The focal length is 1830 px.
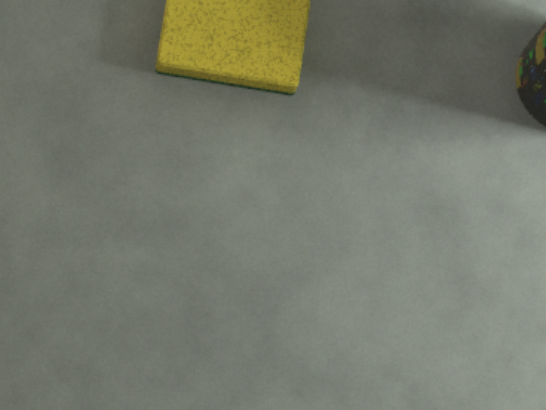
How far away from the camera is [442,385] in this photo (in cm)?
123.6

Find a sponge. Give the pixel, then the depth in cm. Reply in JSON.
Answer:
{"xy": [233, 36], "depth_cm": 124.5}

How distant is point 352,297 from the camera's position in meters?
1.242

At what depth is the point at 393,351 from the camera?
123.7cm

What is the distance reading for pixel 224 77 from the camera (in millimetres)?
1246
